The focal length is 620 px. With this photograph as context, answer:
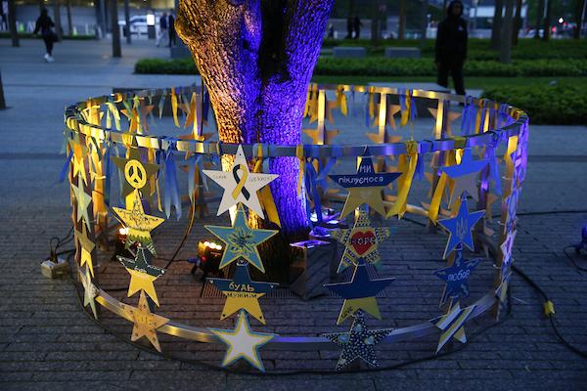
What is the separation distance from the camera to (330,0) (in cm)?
478

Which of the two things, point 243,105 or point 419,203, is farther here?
point 419,203

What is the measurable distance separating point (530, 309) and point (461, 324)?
1006 mm

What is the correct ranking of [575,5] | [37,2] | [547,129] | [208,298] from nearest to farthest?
[208,298] → [547,129] → [575,5] → [37,2]

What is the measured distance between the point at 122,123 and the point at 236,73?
7101mm

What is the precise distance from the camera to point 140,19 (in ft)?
158

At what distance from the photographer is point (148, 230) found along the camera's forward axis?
3.86m

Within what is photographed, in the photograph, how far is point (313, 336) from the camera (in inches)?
166

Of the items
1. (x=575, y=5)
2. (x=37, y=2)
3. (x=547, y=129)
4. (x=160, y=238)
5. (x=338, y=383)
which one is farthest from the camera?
(x=37, y=2)

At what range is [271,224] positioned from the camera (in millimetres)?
5059

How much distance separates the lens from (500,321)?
4.61m

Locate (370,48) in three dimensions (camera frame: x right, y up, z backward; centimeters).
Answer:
(365, 700, -2969)

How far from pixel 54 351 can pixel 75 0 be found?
59177mm

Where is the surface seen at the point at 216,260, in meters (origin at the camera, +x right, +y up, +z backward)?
(-0.62, -0.52, -5.02)

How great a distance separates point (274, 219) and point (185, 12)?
179 cm

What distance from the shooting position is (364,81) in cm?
1783

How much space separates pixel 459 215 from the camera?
3.91 m

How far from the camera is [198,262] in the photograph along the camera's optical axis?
5.15 m

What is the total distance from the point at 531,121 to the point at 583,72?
1006 centimetres

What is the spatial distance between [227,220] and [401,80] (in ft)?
40.9

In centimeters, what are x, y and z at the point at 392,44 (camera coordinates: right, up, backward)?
(530, 807, -3334)

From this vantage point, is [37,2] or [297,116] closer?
[297,116]

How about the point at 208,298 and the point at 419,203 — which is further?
the point at 419,203
